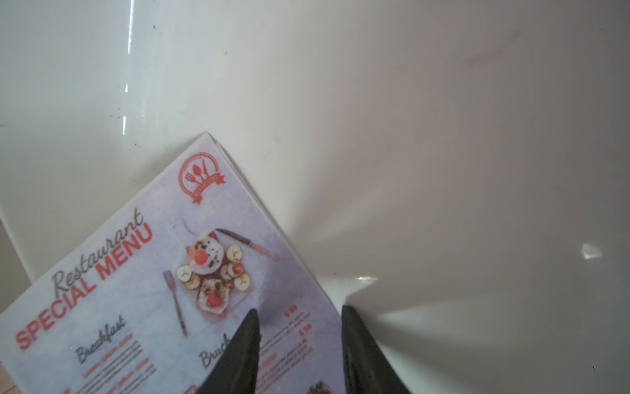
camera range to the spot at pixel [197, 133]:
109 millimeters
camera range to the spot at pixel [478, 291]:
67 millimeters
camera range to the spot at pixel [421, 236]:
71 millimeters
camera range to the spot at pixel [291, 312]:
97 millimeters
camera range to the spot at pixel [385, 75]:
62 millimeters
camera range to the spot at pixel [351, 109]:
69 millimeters
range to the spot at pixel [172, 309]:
100 millimeters
